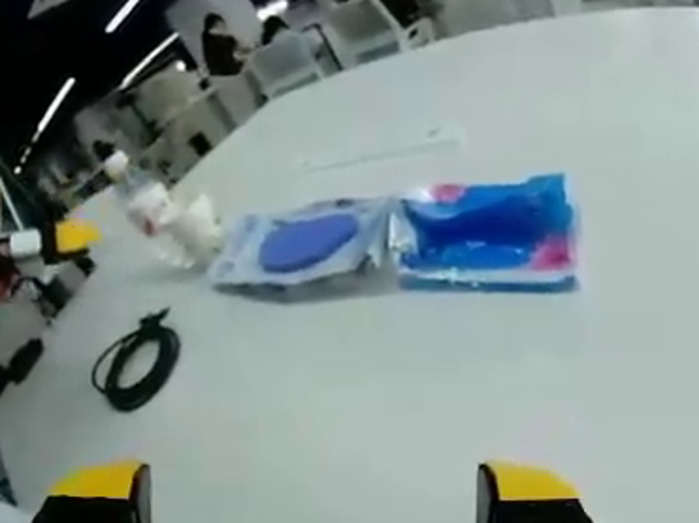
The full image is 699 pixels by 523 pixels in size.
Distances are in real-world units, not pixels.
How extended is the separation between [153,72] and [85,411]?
5398mm

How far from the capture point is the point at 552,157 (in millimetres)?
322

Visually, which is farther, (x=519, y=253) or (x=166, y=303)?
(x=166, y=303)

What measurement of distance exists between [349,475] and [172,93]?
5519 millimetres

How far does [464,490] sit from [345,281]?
0.638 feet

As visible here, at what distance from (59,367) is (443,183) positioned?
1.912 ft

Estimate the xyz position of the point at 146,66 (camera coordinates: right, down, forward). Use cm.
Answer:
(-260.6, -267.2, 435.9)

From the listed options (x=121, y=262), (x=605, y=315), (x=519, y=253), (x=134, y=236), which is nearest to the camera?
(x=605, y=315)

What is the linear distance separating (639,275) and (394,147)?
340 millimetres

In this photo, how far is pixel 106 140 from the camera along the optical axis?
446.5 centimetres

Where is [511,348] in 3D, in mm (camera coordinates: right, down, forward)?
(92, 47, 208)

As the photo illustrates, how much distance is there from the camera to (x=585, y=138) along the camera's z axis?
1.059 ft

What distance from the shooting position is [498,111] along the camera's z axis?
1.429ft

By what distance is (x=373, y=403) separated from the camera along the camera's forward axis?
0.221 metres

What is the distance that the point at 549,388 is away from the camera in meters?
0.179

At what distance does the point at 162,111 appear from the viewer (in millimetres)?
4657

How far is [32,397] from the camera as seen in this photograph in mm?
444

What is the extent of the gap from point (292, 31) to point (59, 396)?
3.152m

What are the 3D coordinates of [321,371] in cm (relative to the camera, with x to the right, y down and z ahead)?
(-1.8, 7.3, 25.8)

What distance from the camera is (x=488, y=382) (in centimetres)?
19.9

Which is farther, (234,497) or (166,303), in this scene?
(166,303)

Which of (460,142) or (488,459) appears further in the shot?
(460,142)

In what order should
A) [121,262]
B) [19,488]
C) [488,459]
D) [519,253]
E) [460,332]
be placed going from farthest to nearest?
[121,262]
[19,488]
[519,253]
[460,332]
[488,459]
